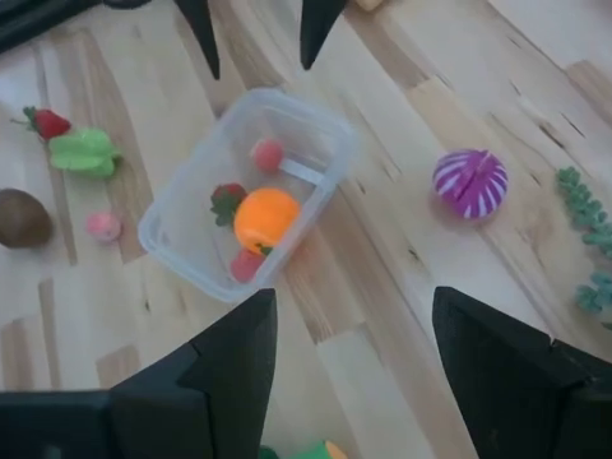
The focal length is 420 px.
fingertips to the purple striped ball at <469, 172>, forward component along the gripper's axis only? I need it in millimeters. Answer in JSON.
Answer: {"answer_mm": 202}
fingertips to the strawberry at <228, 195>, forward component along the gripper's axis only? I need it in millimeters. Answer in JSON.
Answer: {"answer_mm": 257}
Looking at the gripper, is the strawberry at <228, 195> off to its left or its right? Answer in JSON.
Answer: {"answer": "left"}
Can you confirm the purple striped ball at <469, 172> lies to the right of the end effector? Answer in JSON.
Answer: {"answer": true}
